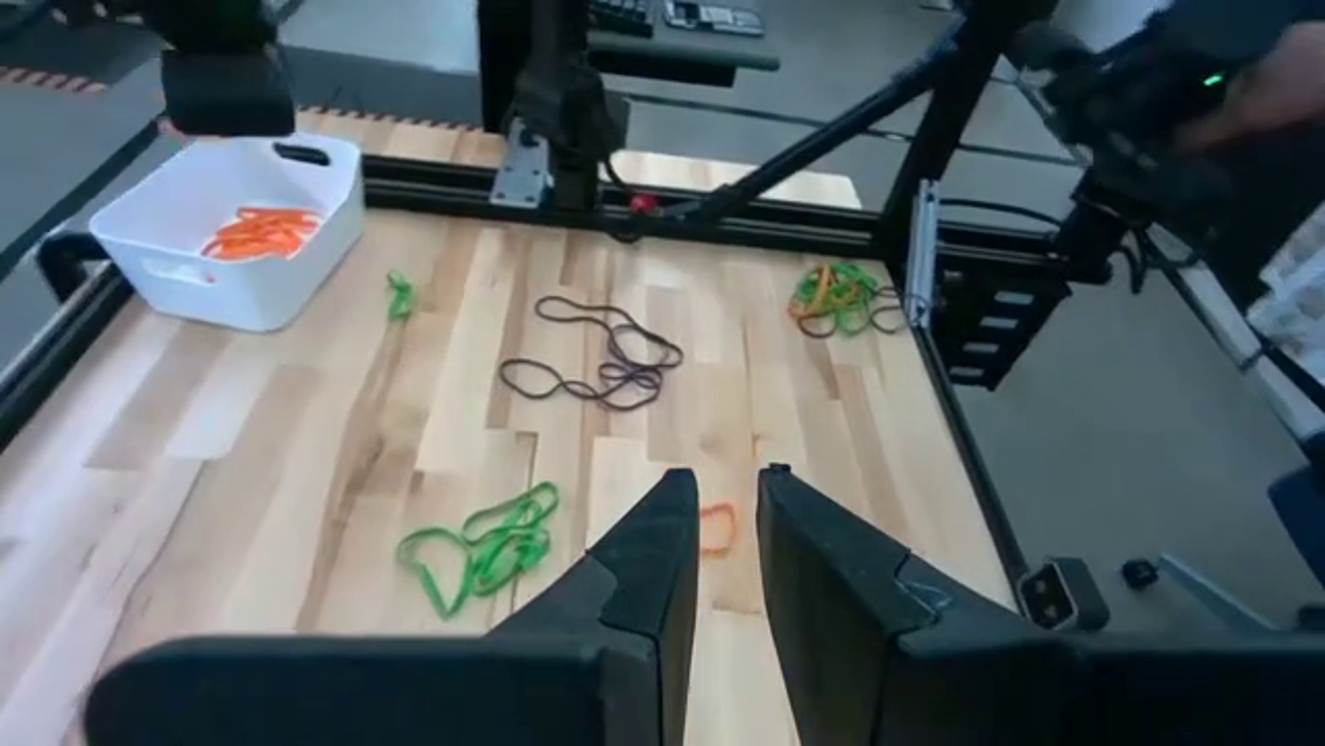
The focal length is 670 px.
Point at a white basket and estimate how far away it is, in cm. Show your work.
Pixel: (228, 175)
Opposite edges: (148, 300), (354, 148)
Size in pixels = sqrt((354 - 148)**2 + (300 - 148)**2) = 256 px
Physical size ~ 22.2 cm
Depth = focal length * physical size / size in pixels = 670 * 22.2 / 256 = 58.1 cm
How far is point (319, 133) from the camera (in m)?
0.782
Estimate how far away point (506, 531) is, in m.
0.474
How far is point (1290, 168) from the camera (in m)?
2.213
